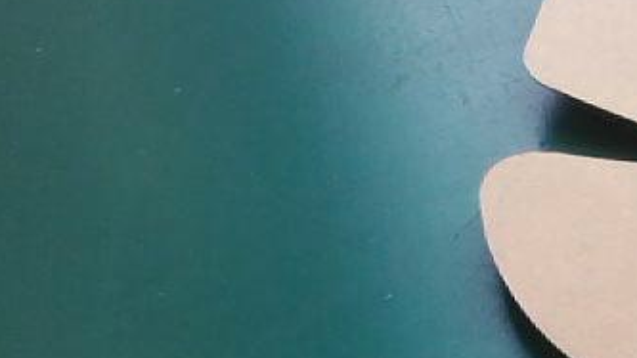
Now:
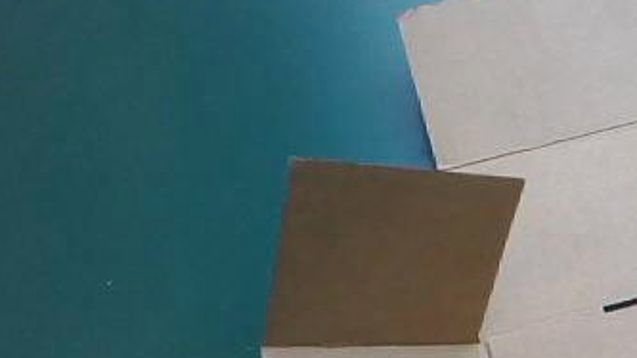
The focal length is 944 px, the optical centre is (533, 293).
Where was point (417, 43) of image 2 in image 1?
out of view
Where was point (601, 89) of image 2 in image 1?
out of view
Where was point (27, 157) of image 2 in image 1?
out of view
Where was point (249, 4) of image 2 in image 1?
out of view
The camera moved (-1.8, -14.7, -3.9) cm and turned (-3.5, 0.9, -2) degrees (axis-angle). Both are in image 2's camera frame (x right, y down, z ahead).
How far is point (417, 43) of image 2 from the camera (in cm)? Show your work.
In image 1: out of view, so can't triangulate
Estimated depth ≈ 54.6 cm
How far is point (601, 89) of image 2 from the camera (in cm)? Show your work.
In image 1: out of view, so can't triangulate
Estimated depth ≈ 51.9 cm
